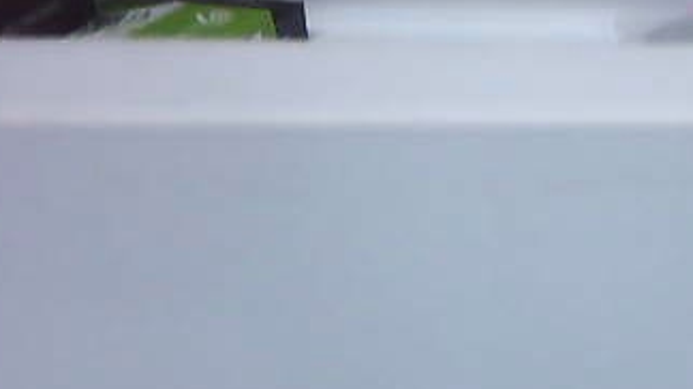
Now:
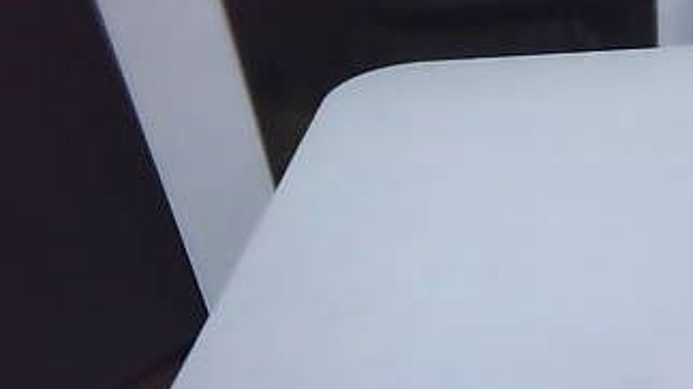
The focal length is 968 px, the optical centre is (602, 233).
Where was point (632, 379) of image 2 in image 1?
out of view
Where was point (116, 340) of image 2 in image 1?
out of view
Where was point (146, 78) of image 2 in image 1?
out of view
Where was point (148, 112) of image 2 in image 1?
out of view
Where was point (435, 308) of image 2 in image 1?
out of view
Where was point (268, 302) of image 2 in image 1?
out of view
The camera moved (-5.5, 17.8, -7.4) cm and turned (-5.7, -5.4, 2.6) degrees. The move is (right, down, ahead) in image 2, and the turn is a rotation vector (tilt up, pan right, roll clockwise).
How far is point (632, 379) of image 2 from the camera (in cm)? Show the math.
Match in image 1: out of view, so can't triangulate
Estimated depth ≈ 32.1 cm
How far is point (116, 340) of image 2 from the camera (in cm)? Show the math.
Match in image 1: out of view, so can't triangulate
Estimated depth ≈ 141.2 cm
